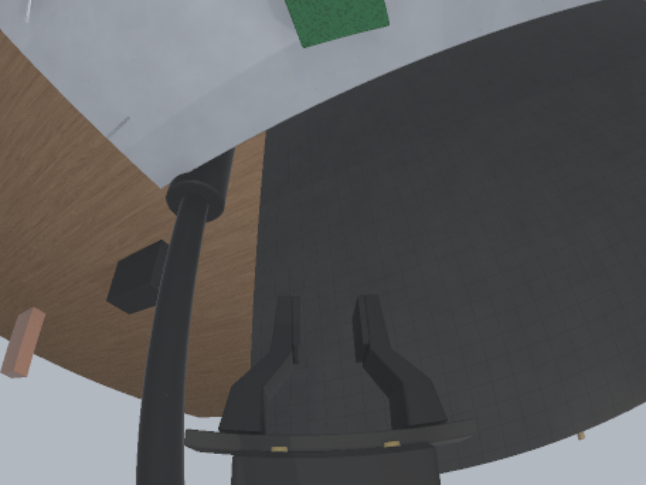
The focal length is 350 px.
1. I need to know which of the surface at (337, 420) and the sponge near (337, 6) is farther from the camera.
surface at (337, 420)
2. The surface at (16, 81) farther than the surface at (146, 44) by? Answer in meters.
0.526
3. Tell me which of the surface at (84, 277) and the surface at (240, 338) sits nearer to the lens.
surface at (84, 277)
